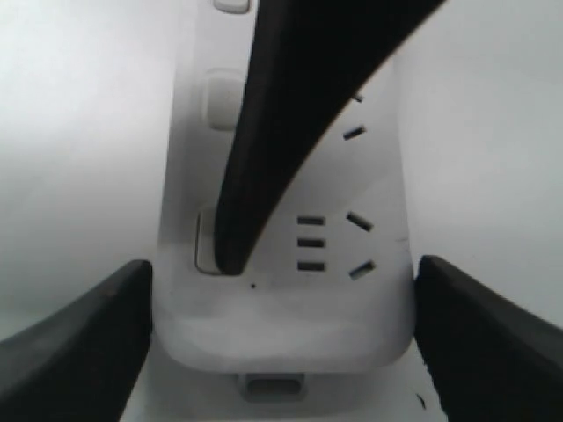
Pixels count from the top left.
Find the distance between the strip near [290, 307] and the camera. Answer in a sentence.

From where the picture was taken, the strip near [290, 307] is about 112mm away.

What's the camera's distance to the point at [525, 245]? Tell me briefly.

The point at [525, 245] appears at a camera distance of 164mm.

What's the camera's distance to the switches near [204, 246]? Tell me briefly.

The switches near [204, 246] sit 114mm from the camera.

Which is further into the scene, the point at [236, 256] or the point at [46, 158]? Answer in a sentence.

Given the point at [236, 256] and the point at [46, 158], the farther one from the lens is the point at [46, 158].

Tell me: the point at [101, 284] or the point at [351, 395], which is nearer the camera? Answer in a sentence.

Weighing the point at [101, 284] against the point at [351, 395] for camera distance, the nearer is the point at [101, 284].

